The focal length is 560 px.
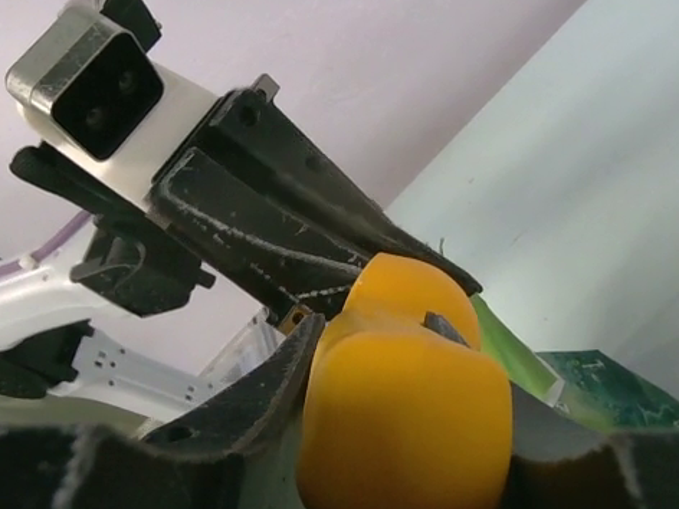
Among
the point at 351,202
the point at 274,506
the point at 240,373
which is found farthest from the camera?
the point at 240,373

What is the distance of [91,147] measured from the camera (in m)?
0.233

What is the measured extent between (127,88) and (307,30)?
0.594 m

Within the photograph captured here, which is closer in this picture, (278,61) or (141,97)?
(141,97)

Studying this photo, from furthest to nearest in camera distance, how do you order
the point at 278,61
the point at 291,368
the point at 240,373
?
the point at 240,373, the point at 278,61, the point at 291,368

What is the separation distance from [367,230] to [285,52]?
624mm

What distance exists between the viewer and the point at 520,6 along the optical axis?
83.3cm

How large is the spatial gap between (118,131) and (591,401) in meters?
0.341

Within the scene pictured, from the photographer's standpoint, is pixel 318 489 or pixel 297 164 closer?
pixel 318 489

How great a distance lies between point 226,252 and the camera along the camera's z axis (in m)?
0.239

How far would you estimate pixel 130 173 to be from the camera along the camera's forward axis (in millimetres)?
238

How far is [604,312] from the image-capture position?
0.558m

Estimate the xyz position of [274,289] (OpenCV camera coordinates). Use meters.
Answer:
(-0.028, 0.016, 0.250)

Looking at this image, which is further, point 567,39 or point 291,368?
point 567,39

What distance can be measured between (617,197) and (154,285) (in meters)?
0.501

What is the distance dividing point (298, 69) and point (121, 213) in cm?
53.4

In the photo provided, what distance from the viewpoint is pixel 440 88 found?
872mm

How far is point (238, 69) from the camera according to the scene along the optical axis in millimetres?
778

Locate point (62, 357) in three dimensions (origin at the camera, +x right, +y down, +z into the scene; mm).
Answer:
(-265, 99, 555)

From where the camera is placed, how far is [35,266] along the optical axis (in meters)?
0.415

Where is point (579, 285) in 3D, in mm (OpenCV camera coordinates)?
(261, 34, 595)

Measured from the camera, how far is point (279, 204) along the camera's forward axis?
0.236 metres

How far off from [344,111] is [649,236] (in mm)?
472
